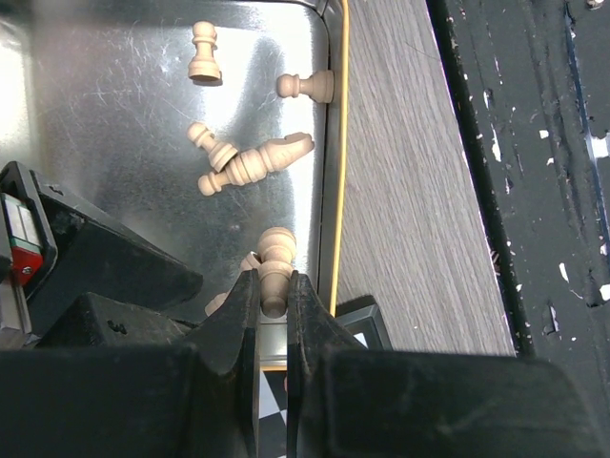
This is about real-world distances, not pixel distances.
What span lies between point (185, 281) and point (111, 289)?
0.103ft

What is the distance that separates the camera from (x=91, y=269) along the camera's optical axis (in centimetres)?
14.4

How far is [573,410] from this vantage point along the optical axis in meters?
0.032

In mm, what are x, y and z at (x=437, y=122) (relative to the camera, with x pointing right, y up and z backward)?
(75, 61, -241)

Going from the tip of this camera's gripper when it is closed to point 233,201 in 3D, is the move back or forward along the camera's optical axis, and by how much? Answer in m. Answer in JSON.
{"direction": "forward", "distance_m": 0.087}

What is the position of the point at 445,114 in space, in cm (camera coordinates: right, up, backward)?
(8.0, 6.5, -24.0)

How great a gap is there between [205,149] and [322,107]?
0.223 feet

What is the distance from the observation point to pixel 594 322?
0.280m

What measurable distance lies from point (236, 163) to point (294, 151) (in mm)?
31

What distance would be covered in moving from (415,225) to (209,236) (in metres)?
0.124

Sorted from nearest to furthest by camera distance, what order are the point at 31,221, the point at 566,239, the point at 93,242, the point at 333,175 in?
the point at 31,221
the point at 93,242
the point at 333,175
the point at 566,239

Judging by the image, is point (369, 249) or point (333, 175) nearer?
point (333, 175)

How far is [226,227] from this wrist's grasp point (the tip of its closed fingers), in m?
0.098

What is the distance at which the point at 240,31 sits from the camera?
215mm

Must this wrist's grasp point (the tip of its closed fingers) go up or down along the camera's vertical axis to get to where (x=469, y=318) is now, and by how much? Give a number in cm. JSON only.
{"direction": "down", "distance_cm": 3.9}

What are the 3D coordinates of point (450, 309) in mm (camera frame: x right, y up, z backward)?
(92, -52, -269)

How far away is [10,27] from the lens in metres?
0.204

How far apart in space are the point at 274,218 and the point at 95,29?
5.45 inches

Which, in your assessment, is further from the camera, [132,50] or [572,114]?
[572,114]

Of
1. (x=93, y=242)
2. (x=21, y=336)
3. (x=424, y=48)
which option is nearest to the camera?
(x=21, y=336)

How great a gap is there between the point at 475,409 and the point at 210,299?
0.750 ft

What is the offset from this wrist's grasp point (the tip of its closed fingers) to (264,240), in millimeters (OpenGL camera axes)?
(-4, 14, -18)

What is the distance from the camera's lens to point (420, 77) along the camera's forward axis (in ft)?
0.769

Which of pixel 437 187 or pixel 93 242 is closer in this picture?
pixel 93 242

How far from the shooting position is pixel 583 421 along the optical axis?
0.032m

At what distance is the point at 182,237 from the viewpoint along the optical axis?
0.237 metres

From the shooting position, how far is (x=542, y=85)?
242 mm
